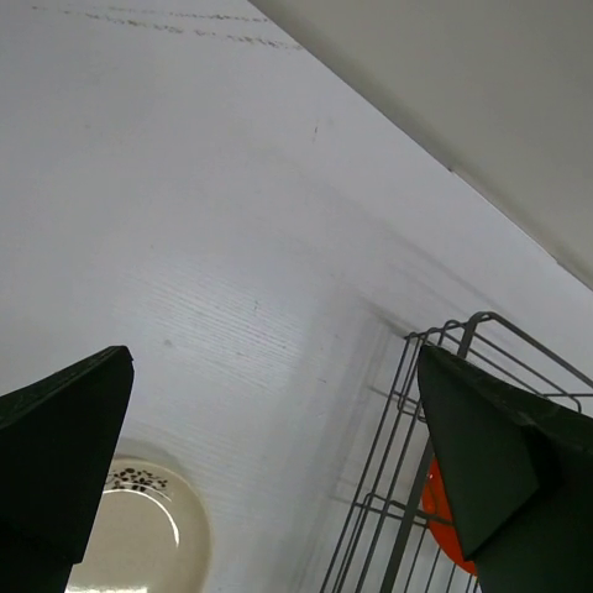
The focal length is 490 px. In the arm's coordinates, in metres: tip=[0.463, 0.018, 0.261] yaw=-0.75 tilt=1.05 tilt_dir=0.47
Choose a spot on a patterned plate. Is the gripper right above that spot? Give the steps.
Patterned plate: pixel (151, 544)
Spot straight below the gripper: (117, 344)
Gap right in the picture ≈ 0.027 m
Gap up in the picture ≈ -0.152 m
Picture right, in the arm's axes = (cos(yaw), sin(yaw)) = (cos(-0.75), sin(-0.75)) = (0.732, -0.682)
Picture up, in the arm's axes = (-sin(yaw), cos(yaw)) = (0.682, 0.732)
Move = gap right · picture right + gap up · picture up = 0.027 · (0.732, -0.682) + (-0.152) · (0.682, 0.732) = (-0.084, -0.130) m
New position = tip + move = (0.463, 0.018) + (-0.084, -0.130) = (0.379, -0.112) m
Distance to move = √((-0.084)² + (-0.130)²) = 0.155 m
Lined up (within 0.02 m)? 0.155 ≥ 0.02, so no
